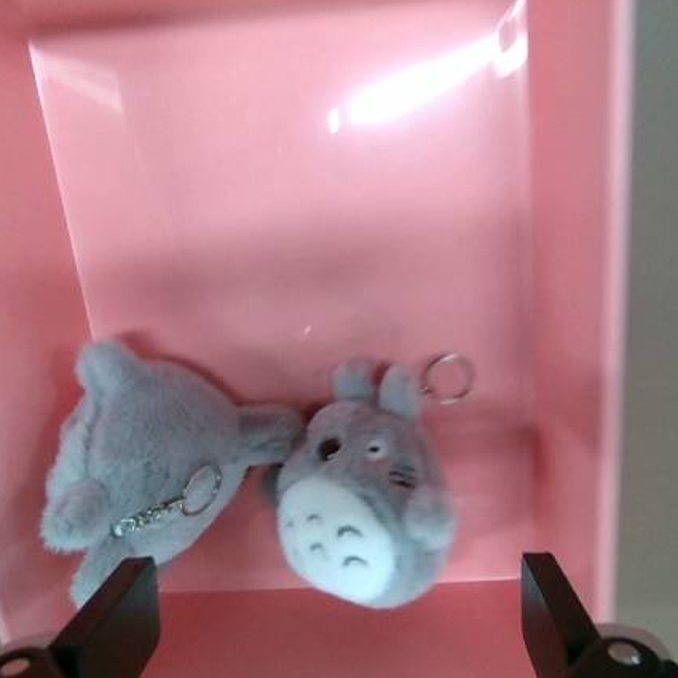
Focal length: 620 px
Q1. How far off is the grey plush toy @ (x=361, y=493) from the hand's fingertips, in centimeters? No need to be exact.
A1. 10

